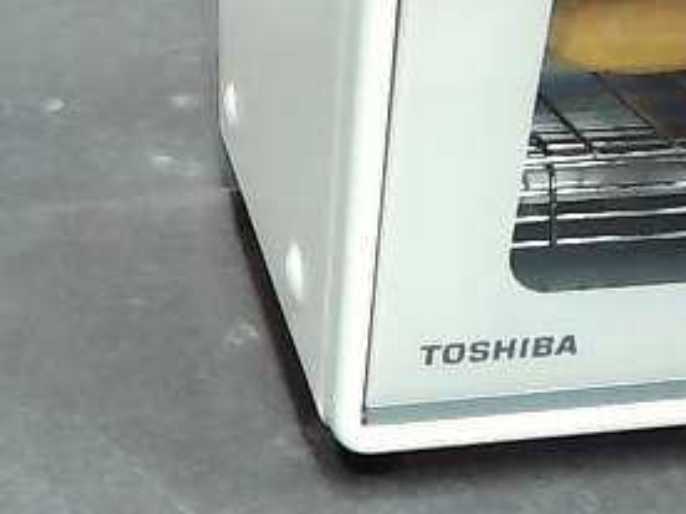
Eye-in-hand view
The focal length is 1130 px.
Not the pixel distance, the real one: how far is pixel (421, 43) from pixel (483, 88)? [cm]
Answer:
Between pixel (421, 43) and pixel (483, 88), the distance is 1.8 centimeters.
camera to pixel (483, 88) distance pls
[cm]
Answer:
The z-distance from the camera to pixel (483, 88) is 24.2 centimeters.
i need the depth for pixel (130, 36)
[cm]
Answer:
In this image, the depth of pixel (130, 36) is roughly 63.4 centimeters.
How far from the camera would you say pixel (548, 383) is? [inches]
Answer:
Measured from the camera, pixel (548, 383) is 11.4 inches away.
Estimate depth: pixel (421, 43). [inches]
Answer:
Pixel (421, 43) lies at roughly 9.2 inches from the camera.
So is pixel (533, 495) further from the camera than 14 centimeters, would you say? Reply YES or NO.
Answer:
YES
